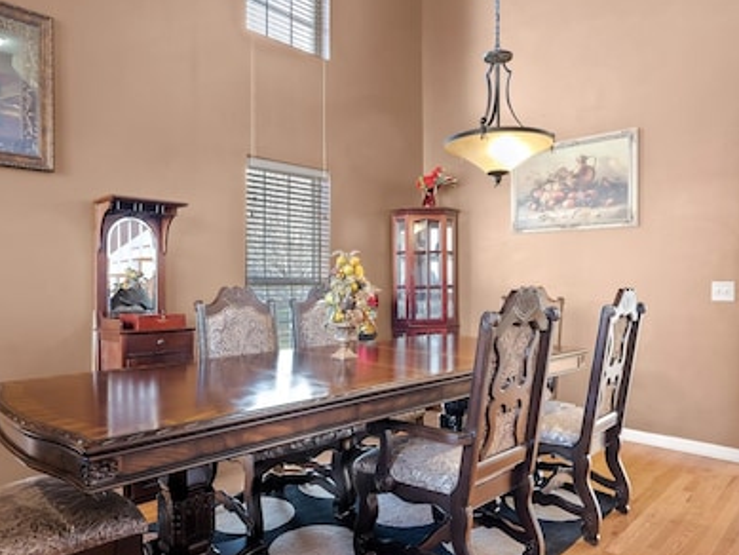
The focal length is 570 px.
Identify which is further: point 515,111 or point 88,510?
point 515,111

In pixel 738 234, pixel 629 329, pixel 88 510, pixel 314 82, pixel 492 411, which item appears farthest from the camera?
pixel 314 82

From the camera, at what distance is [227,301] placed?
3.13 metres

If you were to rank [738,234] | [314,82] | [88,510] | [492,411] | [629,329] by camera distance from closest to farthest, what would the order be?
1. [88,510]
2. [492,411]
3. [629,329]
4. [738,234]
5. [314,82]

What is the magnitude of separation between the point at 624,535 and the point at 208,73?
3.75 m

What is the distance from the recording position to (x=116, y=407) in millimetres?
1678

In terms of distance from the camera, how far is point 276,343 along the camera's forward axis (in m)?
3.25

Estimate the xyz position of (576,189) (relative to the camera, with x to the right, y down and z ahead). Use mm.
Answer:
(1661, -704, 4554)

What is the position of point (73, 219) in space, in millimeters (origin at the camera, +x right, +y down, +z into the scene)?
(-1703, -331, 3312)

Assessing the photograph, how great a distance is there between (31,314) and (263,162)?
6.21ft

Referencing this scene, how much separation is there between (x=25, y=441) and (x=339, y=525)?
1.65 meters

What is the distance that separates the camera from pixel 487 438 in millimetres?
2018

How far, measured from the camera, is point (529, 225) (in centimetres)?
484

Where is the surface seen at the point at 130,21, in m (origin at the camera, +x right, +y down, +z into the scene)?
(-1.48, -1.58, 3.59)

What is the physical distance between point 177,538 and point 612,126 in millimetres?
4060

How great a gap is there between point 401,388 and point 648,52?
3526mm

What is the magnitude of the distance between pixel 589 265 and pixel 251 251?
2.64 metres

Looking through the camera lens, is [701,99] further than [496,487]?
Yes

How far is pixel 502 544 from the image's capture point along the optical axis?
8.32 ft

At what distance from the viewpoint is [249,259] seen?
4280 millimetres

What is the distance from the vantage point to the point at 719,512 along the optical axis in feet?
9.55

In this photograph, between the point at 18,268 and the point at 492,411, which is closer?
the point at 492,411

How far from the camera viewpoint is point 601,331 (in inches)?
100
